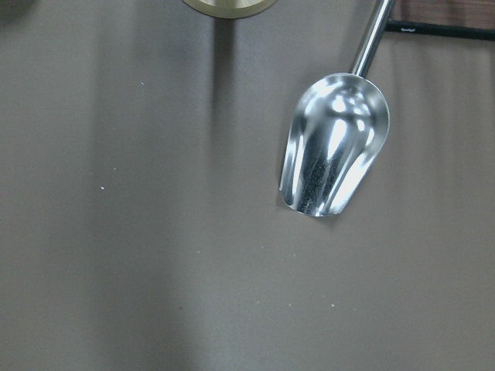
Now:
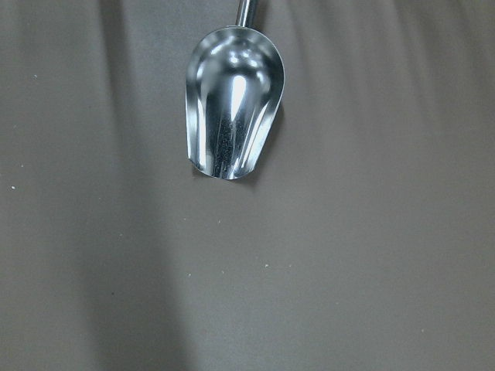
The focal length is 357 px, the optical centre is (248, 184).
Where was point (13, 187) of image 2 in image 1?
[102, 187]
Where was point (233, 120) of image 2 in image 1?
[327, 160]
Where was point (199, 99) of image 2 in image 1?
[302, 135]
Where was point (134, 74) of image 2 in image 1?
[236, 98]
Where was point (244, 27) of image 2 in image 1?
[358, 76]
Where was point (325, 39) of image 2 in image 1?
[420, 97]
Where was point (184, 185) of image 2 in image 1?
[266, 214]
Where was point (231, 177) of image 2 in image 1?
[316, 214]
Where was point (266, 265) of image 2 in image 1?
[332, 305]
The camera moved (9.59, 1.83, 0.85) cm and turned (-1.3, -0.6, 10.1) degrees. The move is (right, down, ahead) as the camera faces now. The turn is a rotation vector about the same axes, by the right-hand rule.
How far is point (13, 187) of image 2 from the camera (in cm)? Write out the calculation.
Same point in image 1: (102, 187)
Lens distortion: small
Corrected for the turn = (102, 187) rotated by (1.3, 0.6, -10.1) degrees = (108, 204)
Shift in x = 108 − 13 = 95 px
Pixels from centre = 108 − 248 = -140 px
Depth = (focal length × move right − pixels from centre × move ahead) / shift = (357 × 9.59 − (-140) × 0.85) / 95 = (3423.63 − (-119)) / 95 = 3542.63 / 95 = 37.3 cm
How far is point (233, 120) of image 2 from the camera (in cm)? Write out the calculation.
Same point in image 1: (327, 160)
Lens distortion: small
Corrected for the turn = (327, 160) rotated by (1.3, 0.6, -10.1) degrees = (325, 138)
Shift in x = 325 − 233 = 92 px
Pixels from centre = 325 − 248 = 77 px
Depth = (focal length × move right − pixels from centre × move ahead) / shift = (357 × 9.59 − 77 × 0.85) / 92 = (3423.63 − 65.45) / 92 = 3358.18 / 92 = 36.5 cm
